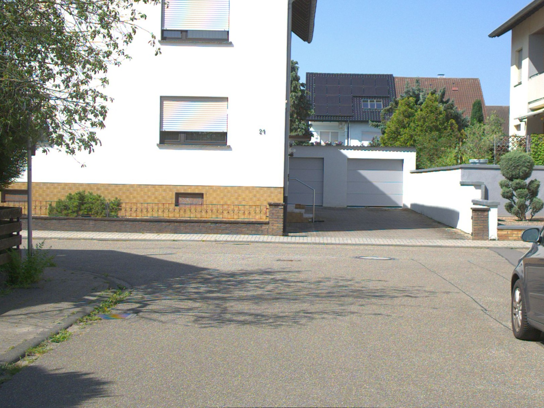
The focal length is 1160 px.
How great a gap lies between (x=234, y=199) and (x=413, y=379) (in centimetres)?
2301

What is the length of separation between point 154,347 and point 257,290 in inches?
211

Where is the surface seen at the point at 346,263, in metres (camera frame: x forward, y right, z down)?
(21.28, 1.36, 1.08)

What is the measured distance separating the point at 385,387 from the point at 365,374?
523 mm

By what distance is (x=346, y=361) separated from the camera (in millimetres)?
10003

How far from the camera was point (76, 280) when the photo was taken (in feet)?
55.8

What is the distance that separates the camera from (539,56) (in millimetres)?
40822

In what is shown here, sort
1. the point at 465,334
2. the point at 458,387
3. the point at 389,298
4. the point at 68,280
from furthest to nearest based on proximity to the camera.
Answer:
the point at 68,280
the point at 389,298
the point at 465,334
the point at 458,387

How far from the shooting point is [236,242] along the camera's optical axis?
26.4 m

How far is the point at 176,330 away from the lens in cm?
1200

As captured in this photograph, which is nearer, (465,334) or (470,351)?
(470,351)

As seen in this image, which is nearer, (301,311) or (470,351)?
(470,351)

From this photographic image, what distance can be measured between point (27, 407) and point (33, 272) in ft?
27.5

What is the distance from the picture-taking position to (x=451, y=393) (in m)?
8.49

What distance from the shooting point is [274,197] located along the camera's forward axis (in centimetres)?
3191

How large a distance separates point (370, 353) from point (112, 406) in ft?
10.1

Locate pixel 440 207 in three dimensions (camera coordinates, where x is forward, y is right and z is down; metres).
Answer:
(43.07, 6.23, 0.12)

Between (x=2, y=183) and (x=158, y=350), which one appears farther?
(x=2, y=183)

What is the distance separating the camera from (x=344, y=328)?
12.2 meters

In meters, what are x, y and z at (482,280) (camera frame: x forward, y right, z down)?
(18.40, 3.34, 1.20)

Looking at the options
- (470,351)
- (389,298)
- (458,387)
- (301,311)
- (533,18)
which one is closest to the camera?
(458,387)

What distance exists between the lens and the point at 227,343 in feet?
36.2

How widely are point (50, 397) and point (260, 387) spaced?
5.04ft
